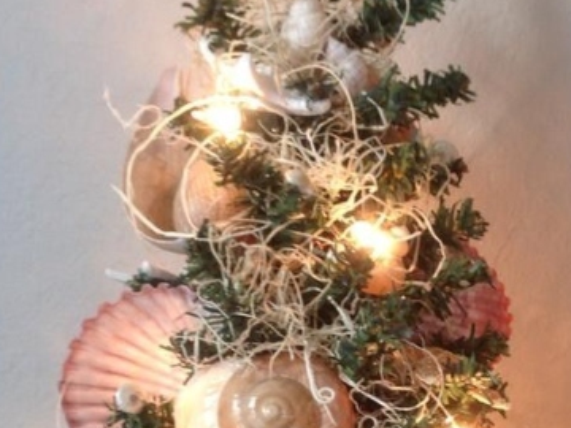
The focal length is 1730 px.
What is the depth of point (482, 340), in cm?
58.9
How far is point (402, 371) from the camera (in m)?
0.579
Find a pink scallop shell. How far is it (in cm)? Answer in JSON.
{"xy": [122, 360], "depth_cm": 61.0}
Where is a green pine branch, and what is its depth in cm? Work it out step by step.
Position in the image: (411, 97)
Opposite edges: (357, 111), (468, 81)
Size in pixels = √((468 - 357)² + (111 - 81)²) = 115 px
Actual size ≈ 3.8 cm
Distance = focal length · actual size / size in pixels = 1730 · 3.8 / 115 = 57.2 cm
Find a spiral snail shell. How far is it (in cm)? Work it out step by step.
Position in the image: (172, 171)
Opposite edges: (164, 72), (178, 249)
Size in pixels = √((178 - 164)² + (249 - 72)²) = 178 px
Actual size ≈ 6.1 cm
Distance = focal length · actual size / size in pixels = 1730 · 6.1 / 178 = 59.3 cm
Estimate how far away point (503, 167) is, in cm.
68.5
